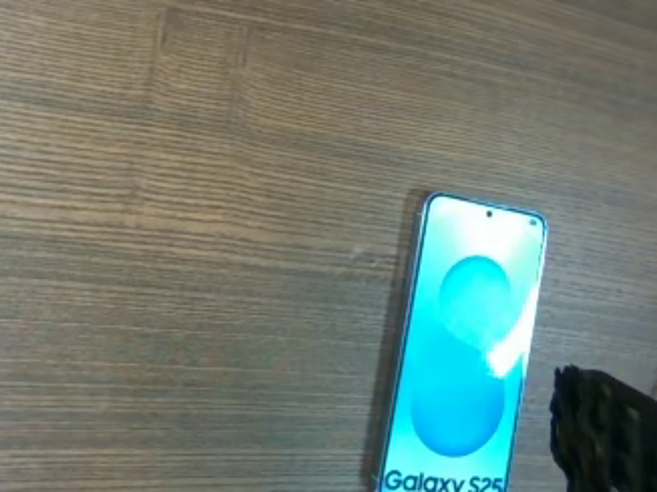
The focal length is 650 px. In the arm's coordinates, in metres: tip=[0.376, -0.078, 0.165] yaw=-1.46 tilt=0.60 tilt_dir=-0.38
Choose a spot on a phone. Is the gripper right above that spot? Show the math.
Phone: at (483, 239)
Where the gripper would land: (123, 276)
Error right in the picture: about 0.168 m
Error up in the picture: about 0.015 m
Picture right, in the arm's axes = (cos(yaw), sin(yaw)) = (cos(-1.46), sin(-1.46)) = (0.111, -0.994)
Picture up, in the arm's axes = (-sin(yaw), cos(yaw)) = (0.994, 0.111)
Move = error right * picture right + error up * picture up = 0.168 * (0.111, -0.994) + 0.015 * (0.994, 0.111) = (0.034, -0.165) m
Goal = tip + move = (0.376, -0.078) + (0.034, -0.165) = (0.410, -0.243) m
Length of the move = sqrt(0.034^2 + (-0.165)^2) = 0.168 m
Lined up (within 0.02 m)? 0.168 >= 0.02, so no
